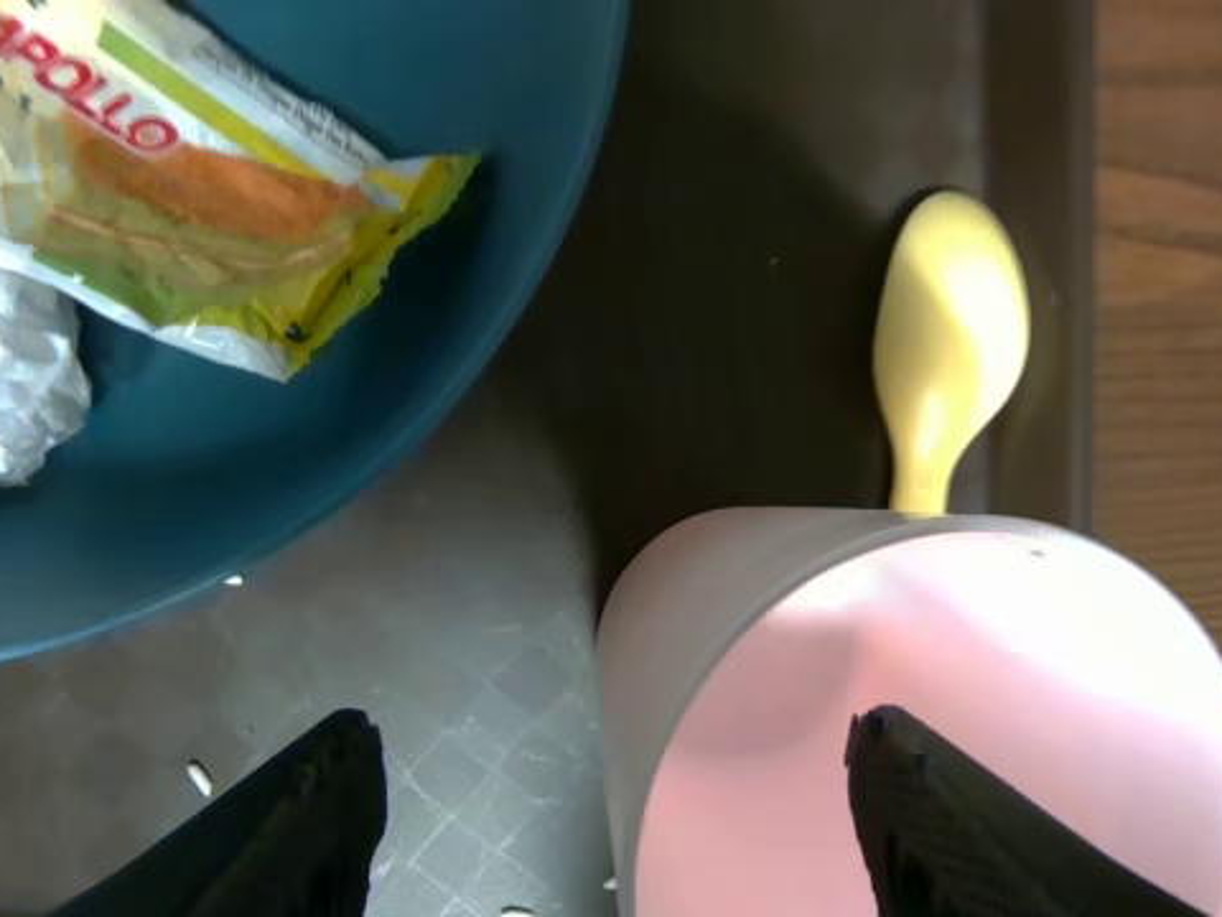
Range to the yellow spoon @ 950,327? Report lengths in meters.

About 0.168 m from the camera.

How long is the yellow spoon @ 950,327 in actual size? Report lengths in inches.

2.3 in.

